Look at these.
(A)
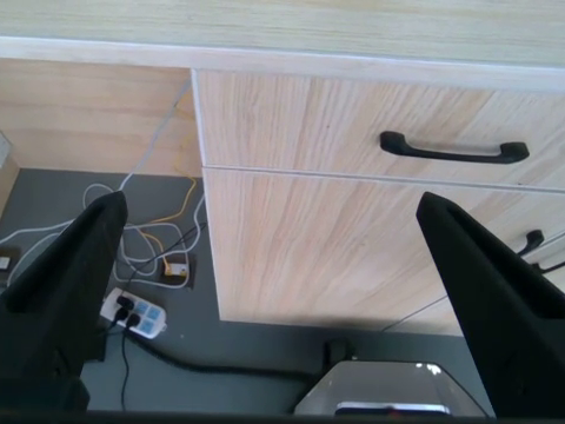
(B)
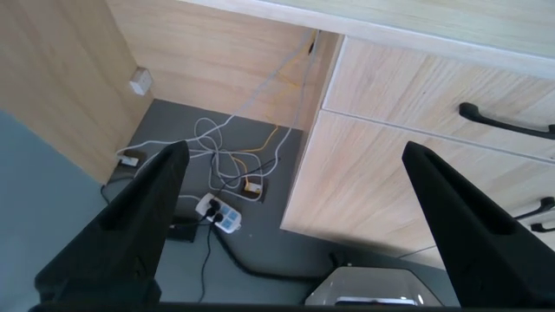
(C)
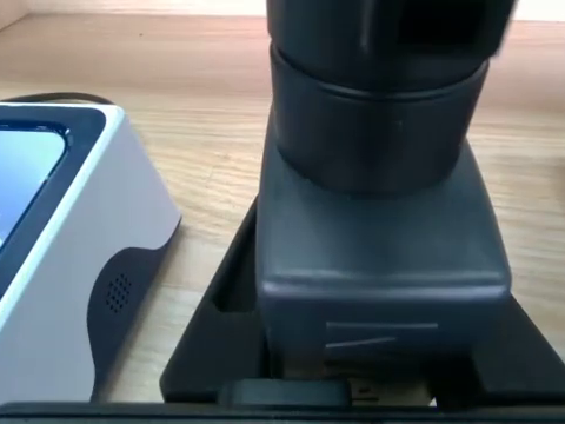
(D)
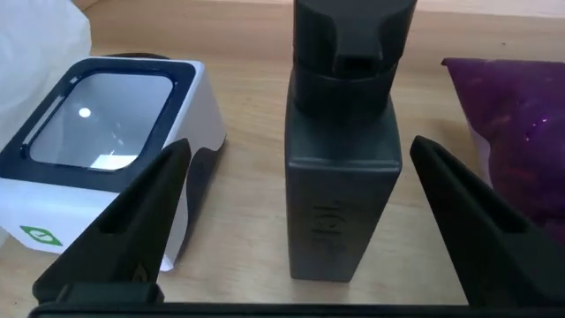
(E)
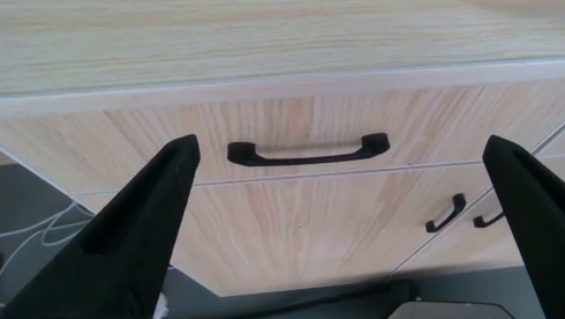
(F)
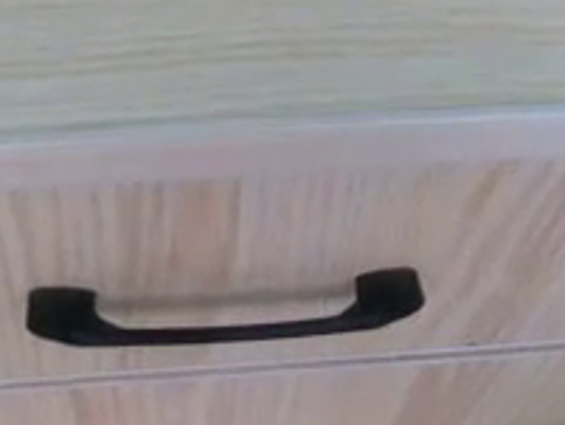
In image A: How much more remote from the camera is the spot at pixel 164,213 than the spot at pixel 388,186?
0.694 m.
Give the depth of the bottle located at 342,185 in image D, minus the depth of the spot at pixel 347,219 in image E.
-0.393 m.
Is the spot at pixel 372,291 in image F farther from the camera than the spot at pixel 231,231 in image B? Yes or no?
No.
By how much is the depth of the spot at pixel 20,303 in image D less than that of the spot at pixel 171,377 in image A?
0.778 m.
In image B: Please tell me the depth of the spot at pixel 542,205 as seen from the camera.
0.482 m.
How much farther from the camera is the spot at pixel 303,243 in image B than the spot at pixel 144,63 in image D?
0.846 m.
